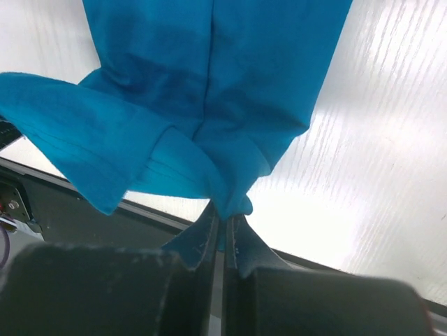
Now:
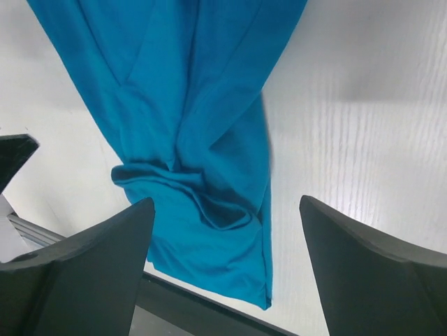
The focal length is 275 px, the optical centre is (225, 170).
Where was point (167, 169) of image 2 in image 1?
out of view
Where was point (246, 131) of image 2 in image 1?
out of view
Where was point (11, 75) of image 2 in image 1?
out of view
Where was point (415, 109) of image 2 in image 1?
out of view
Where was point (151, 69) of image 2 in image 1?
out of view
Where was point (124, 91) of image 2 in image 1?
out of view
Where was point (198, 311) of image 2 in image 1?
[152, 239]
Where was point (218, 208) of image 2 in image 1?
out of view
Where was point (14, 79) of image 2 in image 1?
out of view
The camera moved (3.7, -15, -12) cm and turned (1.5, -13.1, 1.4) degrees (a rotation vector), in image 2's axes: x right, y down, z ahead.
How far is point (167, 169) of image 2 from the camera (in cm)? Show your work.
Match in image 1: out of view, so can't triangulate
Depth ≈ 28.2 cm
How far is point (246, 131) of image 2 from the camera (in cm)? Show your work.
Match in image 1: out of view, so can't triangulate
Depth ≈ 22.2 cm
